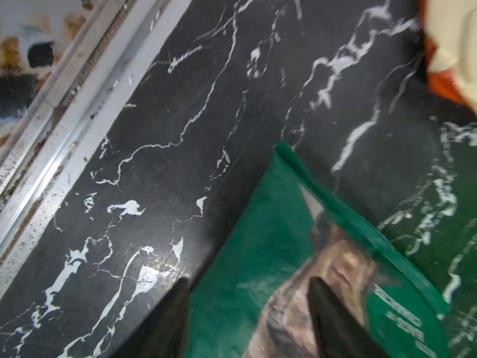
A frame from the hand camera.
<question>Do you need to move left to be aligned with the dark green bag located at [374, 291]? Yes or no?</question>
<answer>No</answer>
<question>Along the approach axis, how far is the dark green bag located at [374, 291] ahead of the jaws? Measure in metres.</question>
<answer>Approximately 0.028 metres.</answer>
